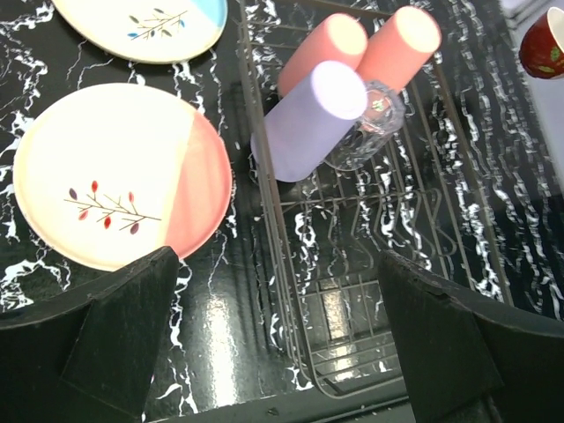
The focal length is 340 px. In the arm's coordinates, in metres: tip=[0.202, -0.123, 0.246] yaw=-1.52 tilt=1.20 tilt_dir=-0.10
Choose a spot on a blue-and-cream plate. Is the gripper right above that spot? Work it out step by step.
Blue-and-cream plate: pixel (145, 31)
Spot straight below the gripper: (199, 295)
Offset right in the picture ≈ -0.091 m
Offset up in the picture ≈ 0.309 m
Picture right, in the arm's axes = (cos(yaw), sin(yaw)) = (cos(-1.52), sin(-1.52)) = (0.051, -0.999)
Picture up, in the arm's axes = (-sin(yaw), cos(yaw)) = (0.999, 0.051)
Move = offset right · picture right + offset up · picture up = -0.091 · (0.051, -0.999) + 0.309 · (0.999, 0.051) = (0.304, 0.107) m
Goal = tip + move = (0.202, -0.123) + (0.304, 0.107) = (0.506, -0.016) m
Length of the move = √(0.304² + 0.107²) = 0.322 m
Lined up (within 0.02 m)? 0.322 ≥ 0.02, so no
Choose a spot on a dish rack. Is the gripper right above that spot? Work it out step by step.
Dish rack: pixel (330, 222)
Spot straight below the gripper: (199, 295)
Offset right in the picture ≈ 0.159 m
Offset up in the picture ≈ 0.099 m
Picture right, in the arm's axes = (cos(yaw), sin(yaw)) = (cos(-1.52), sin(-1.52)) = (0.051, -0.999)
Picture up, in the arm's axes = (-sin(yaw), cos(yaw)) = (0.999, 0.051)
Move = offset right · picture right + offset up · picture up = 0.159 · (0.051, -0.999) + 0.099 · (0.999, 0.051) = (0.107, -0.154) m
Goal = tip + move = (0.202, -0.123) + (0.107, -0.154) = (0.309, -0.277) m
Length of the move = √(0.107² + (-0.154)²) = 0.188 m
Lined up (within 0.02 m)? 0.188 ≥ 0.02, so no
